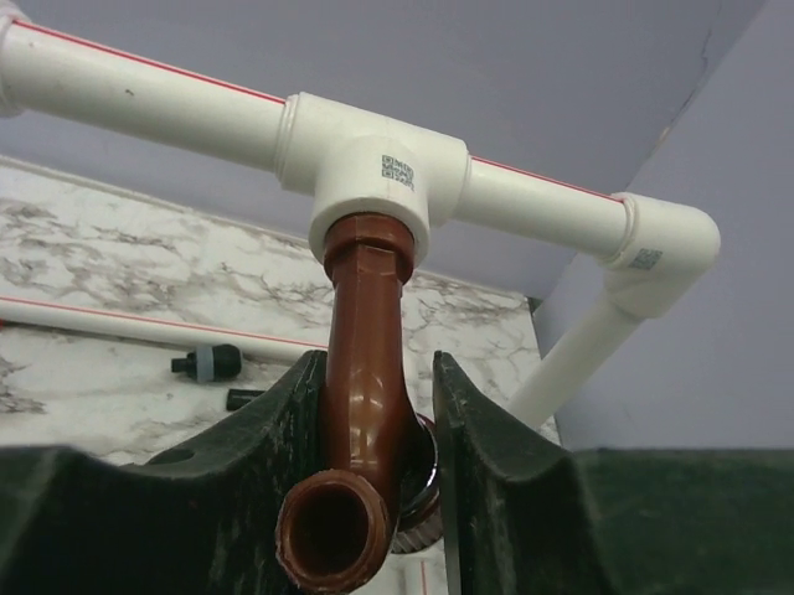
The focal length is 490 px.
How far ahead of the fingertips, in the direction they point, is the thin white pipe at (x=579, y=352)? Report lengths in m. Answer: About 0.059m.
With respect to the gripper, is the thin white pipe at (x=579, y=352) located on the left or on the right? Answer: That's right.
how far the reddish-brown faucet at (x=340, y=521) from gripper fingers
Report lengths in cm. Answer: 6.6cm.
